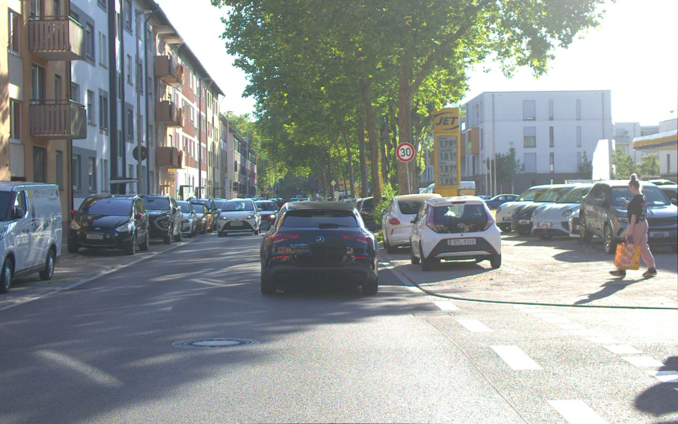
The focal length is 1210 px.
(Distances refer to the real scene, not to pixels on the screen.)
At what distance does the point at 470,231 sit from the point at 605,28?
11.7m

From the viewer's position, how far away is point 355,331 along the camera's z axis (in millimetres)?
13178

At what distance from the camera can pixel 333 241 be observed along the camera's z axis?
56.8 feet

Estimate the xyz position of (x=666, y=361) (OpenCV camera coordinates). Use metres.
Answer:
(2.89, 1.33, 10.59)

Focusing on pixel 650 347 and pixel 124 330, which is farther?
pixel 124 330

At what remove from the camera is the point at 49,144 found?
4166cm

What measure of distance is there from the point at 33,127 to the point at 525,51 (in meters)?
16.4

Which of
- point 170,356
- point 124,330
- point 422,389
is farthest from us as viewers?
point 124,330

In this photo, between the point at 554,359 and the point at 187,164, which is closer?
the point at 554,359

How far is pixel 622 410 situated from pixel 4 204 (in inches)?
587

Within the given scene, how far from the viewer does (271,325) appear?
13671 mm

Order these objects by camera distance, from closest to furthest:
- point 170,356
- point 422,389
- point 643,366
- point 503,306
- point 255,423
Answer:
1. point 255,423
2. point 422,389
3. point 643,366
4. point 170,356
5. point 503,306

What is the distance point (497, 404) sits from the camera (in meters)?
8.58

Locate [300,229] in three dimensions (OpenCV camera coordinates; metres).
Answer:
(-0.53, 0.31, 17.58)

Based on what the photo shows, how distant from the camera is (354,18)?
3384cm

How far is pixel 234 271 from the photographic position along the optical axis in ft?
80.4

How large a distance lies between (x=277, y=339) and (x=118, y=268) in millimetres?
15720

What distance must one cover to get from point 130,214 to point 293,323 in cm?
2026

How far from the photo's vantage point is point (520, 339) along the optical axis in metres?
12.3

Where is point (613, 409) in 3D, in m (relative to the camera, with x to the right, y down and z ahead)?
(1.93, 1.40, 8.42)

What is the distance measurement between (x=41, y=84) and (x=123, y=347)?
30.1m

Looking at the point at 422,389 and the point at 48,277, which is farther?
the point at 48,277

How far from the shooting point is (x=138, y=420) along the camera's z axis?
7890 mm
